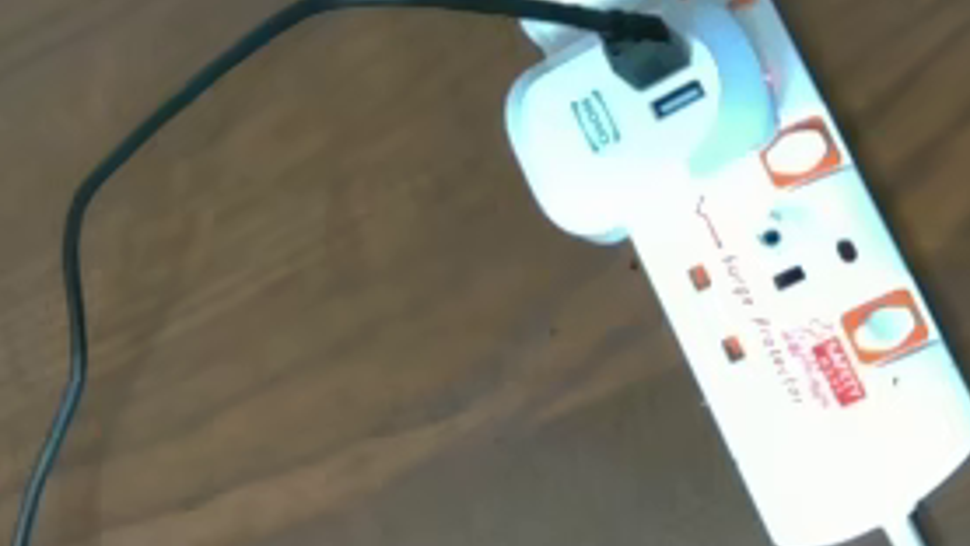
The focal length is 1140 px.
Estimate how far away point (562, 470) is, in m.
0.354
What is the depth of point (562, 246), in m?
0.358
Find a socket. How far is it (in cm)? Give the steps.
Location: (779, 306)
Endpoints: (732, 457), (950, 347)
Span in pixels = sqrt((950 - 732)^2 + (457 - 347)^2) = 244 px
True span ≈ 6.6 cm
Distance from the camera = focal length * true span / span in pixels = 1140 * 6.6 / 244 = 30.8 cm
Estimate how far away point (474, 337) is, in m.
0.364
